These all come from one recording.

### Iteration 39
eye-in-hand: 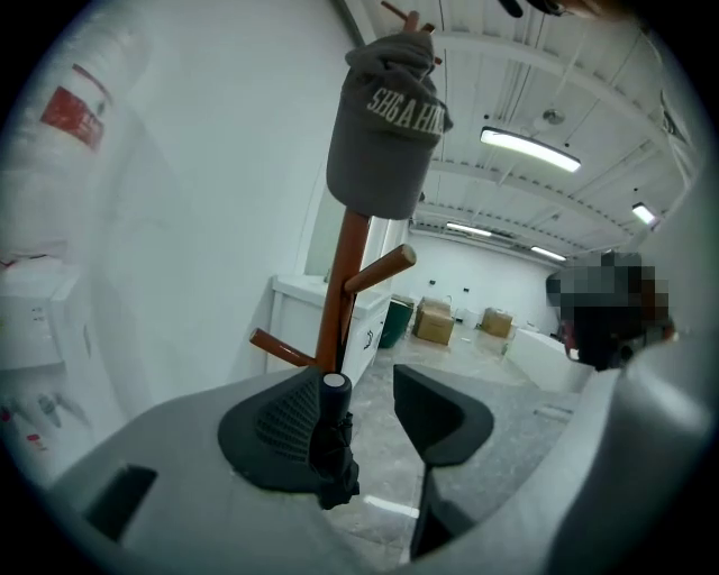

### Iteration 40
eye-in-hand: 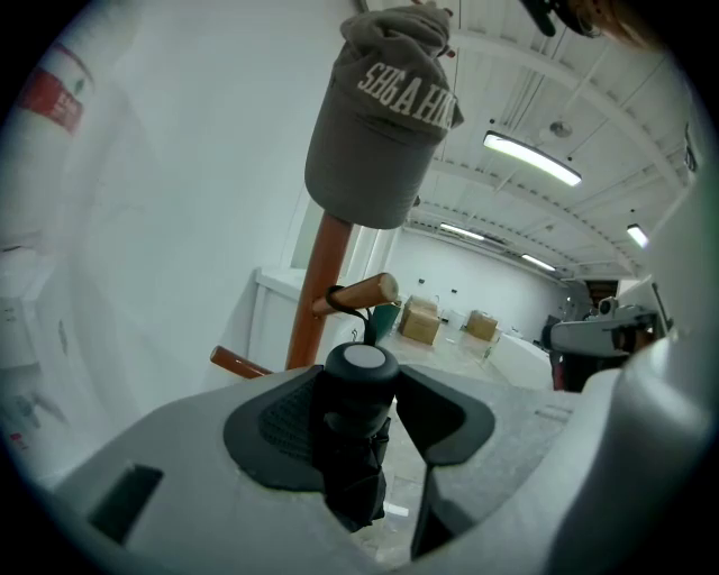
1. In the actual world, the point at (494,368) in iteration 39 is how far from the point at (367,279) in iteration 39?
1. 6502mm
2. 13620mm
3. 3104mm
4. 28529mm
3
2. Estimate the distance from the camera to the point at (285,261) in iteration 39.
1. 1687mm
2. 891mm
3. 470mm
2
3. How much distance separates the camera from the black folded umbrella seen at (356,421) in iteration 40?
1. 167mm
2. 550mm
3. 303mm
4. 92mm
4
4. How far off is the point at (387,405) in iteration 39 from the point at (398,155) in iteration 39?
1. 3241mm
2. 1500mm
2
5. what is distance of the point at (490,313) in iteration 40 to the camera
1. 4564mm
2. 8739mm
1
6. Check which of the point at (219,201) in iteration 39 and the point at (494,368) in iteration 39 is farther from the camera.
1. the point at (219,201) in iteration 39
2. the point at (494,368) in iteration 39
2
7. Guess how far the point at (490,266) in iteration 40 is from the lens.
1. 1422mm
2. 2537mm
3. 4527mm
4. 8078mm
3
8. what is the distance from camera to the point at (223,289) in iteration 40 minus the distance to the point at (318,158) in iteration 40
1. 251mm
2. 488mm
2
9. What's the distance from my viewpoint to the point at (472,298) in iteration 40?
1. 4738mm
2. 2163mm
1
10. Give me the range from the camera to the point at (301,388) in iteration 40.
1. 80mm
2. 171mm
1
